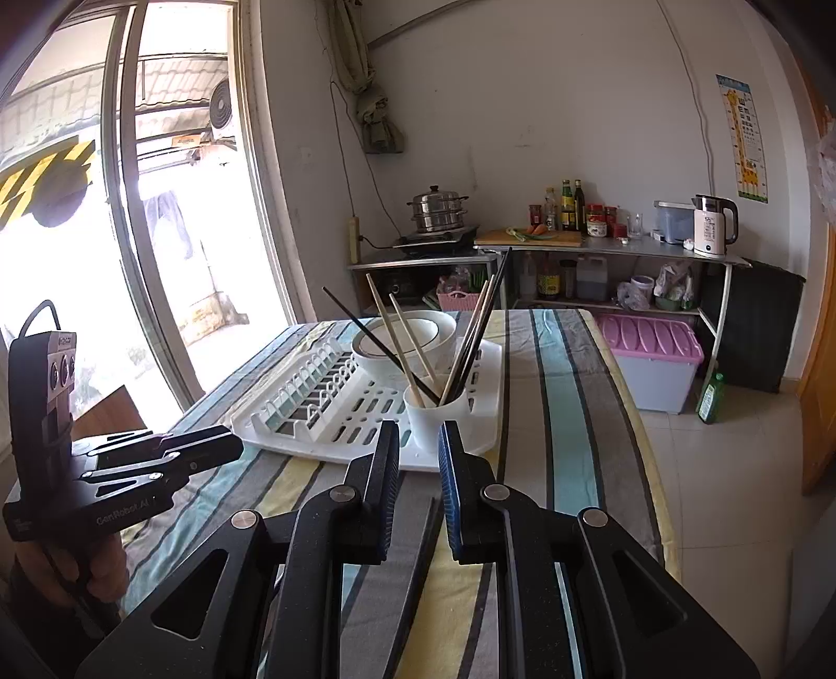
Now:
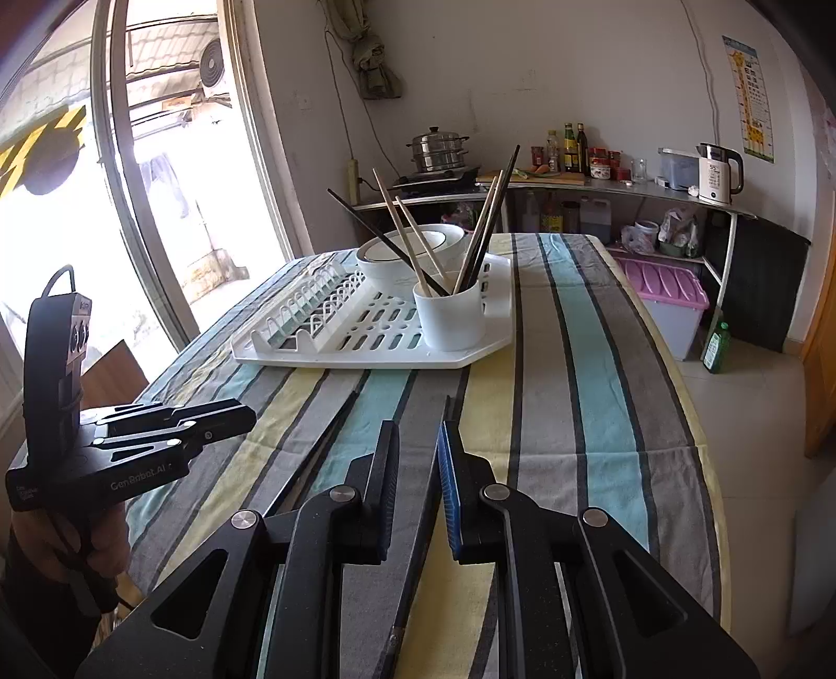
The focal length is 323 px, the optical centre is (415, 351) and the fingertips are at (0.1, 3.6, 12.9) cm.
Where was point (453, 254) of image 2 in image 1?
[445, 349]
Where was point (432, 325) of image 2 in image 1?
[420, 428]
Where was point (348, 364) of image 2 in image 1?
[342, 459]
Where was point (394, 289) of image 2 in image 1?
[387, 381]
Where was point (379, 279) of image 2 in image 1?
[372, 371]
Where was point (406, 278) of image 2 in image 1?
[398, 375]
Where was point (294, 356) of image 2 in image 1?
[291, 444]
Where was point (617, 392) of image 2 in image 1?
[592, 495]
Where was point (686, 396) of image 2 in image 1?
[660, 491]
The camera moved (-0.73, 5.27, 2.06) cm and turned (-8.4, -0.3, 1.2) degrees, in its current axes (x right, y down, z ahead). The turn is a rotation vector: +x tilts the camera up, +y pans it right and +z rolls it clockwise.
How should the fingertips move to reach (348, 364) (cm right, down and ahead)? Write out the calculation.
Same point in image 1: (342, 459)
Lens distortion: too large to triangulate
Depth ≈ 30.1 cm
Right of the camera = (x − centre x) × depth / focal length = (348 − 415) × 30.1 / 323 = -6.2 cm
Down from the camera = (y − centre y) × depth / focal length = (364 − 351) × 30.1 / 323 = 1.2 cm
Offset = (right, down, depth) − fingertips = (-6.2, 1.2, 30.1) − (0.1, 3.6, 12.9) = (-6.3, -2.4, 17.2) cm
Would the fingertips close on that exact spot? no
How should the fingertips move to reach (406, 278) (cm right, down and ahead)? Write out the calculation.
Same point in image 1: (398, 375)
Lens distortion: small
With the camera's turn undone = (398, 375) rotated by (8.4, 0.3, -1.2) degrees = (400, 328)
Disparity in y = 328 − 278 = 50 px
Pixels from centre = 328 − 351 = -23 px
Depth = (focal length × move down − pixels from centre × move ahead) / disparity = (323 × 5.27 − (-23) × 2.06) / 50 = (1702.21 − (-47.38)) / 50 = 1749.59 / 50 = 35.0 cm
Right of the camera = (x − centre x) × depth / focal length = (406 − 415) × 35.0 / 323 = -1.0 cm
Down from the camera = (y − centre y) × depth / focal length = (278 − 351) × 35.0 / 323 = -7.9 cm
Offset = (right, down, depth) − fingertips = (-1.0, -7.9, 35.0) − (0.1, 3.6, 12.9) = (-1.1, -11.5, 22.1) cm
Would the fingertips close on that exact spot? no
